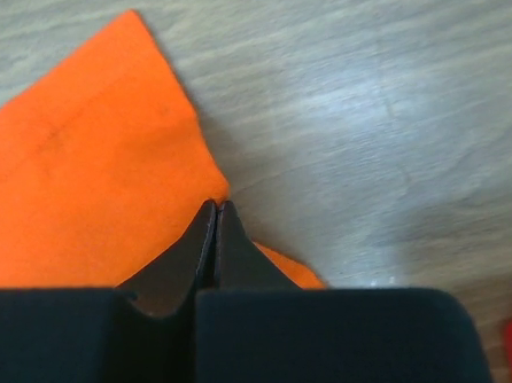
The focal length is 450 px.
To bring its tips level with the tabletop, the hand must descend 3 cm.
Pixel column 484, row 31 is 0 cm above the tabletop.
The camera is 18 cm above the tabletop.
